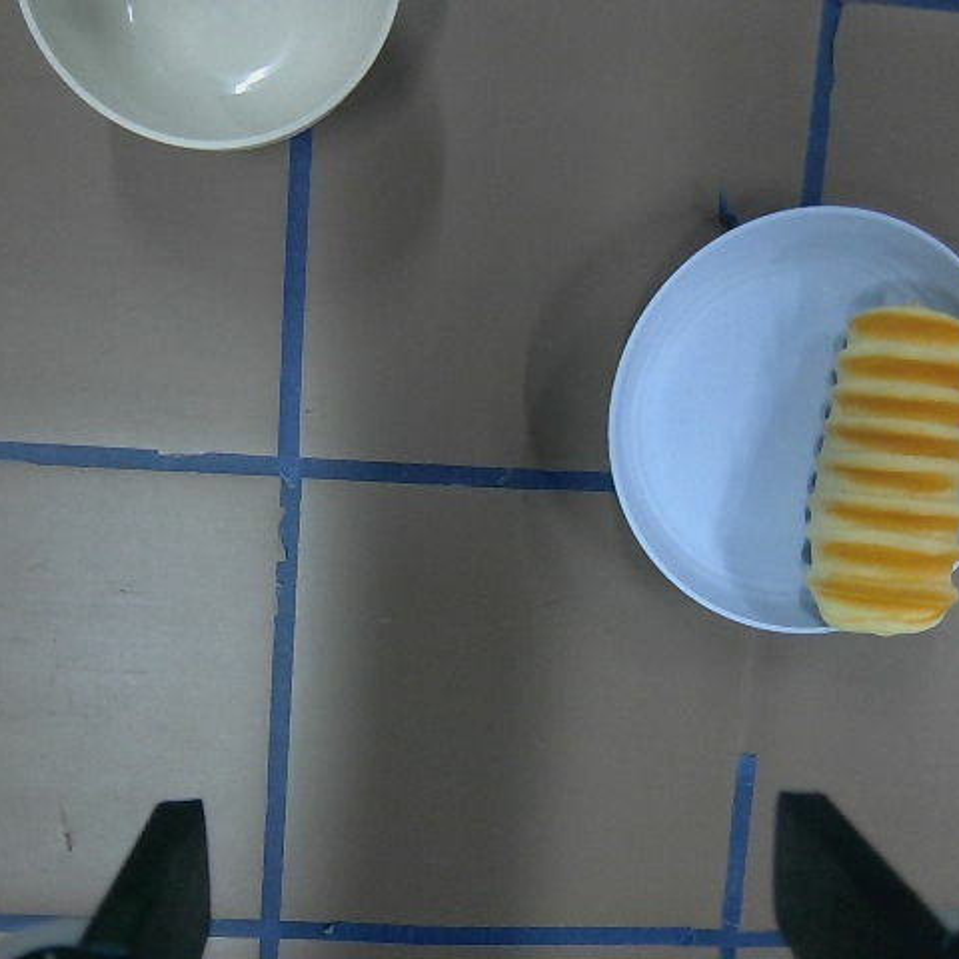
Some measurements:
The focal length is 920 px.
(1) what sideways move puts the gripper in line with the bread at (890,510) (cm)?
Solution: Roughly 19.9 centimetres to the right for the bread at (890,510).
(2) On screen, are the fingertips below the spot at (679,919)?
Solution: No.
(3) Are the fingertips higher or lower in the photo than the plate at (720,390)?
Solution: The fingertips are lower in the photo.
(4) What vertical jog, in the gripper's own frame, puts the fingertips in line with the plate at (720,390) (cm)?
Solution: In the gripper's frame, the vertical correction needed to align with the plate at (720,390) is 7.1 centimetres up.
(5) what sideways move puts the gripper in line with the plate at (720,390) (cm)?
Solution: Roughly 13.7 centimetres to the right for the plate at (720,390).
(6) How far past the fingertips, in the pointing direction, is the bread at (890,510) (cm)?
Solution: Around 25.3 centimetres to go.
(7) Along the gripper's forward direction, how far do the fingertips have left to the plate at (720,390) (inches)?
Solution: Close to 11.7 inches.
